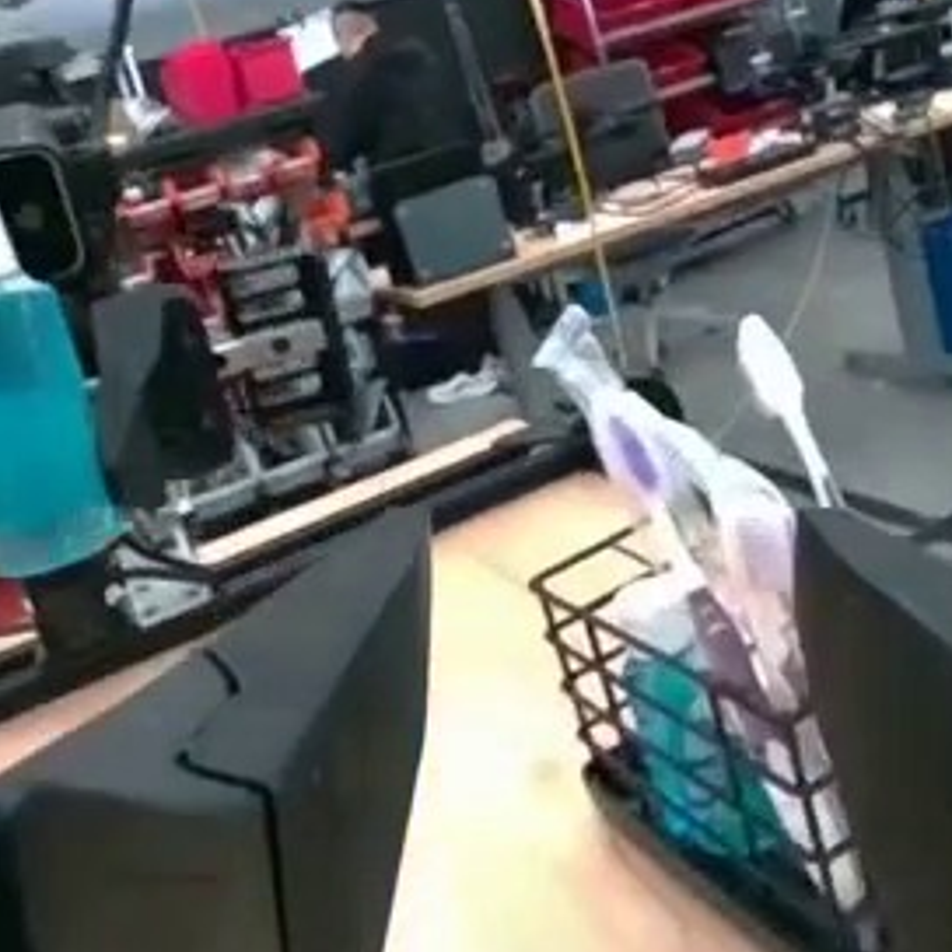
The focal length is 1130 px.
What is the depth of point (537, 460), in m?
0.821
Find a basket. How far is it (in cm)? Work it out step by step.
Pixel: (687, 803)
Endpoints: (534, 583), (860, 915)
Size in pixels = √((860 − 534)² + (915 − 583)²) = 465 px
Real size ≈ 15.0 cm
Depth = focal length × real size / size in pixels = 1130 × 15.0 / 465 = 36.5 cm
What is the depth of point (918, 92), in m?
3.108
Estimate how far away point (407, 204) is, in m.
2.355
